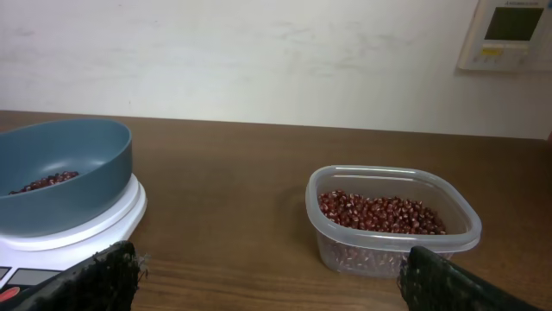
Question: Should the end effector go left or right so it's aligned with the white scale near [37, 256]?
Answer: left

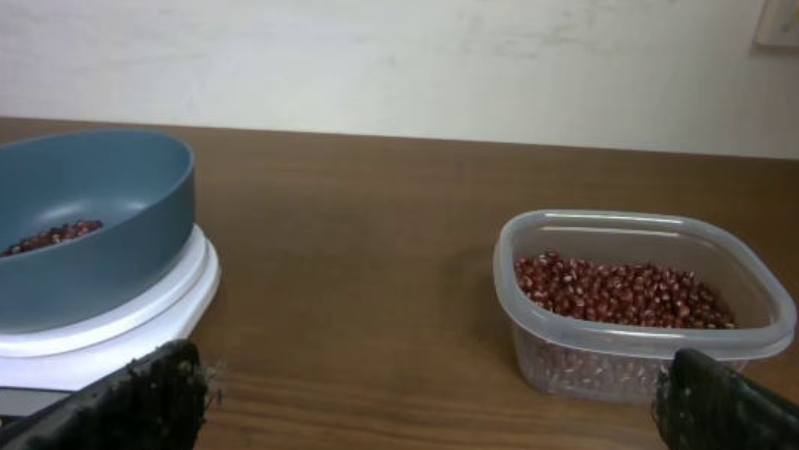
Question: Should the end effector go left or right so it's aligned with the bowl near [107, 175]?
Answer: left

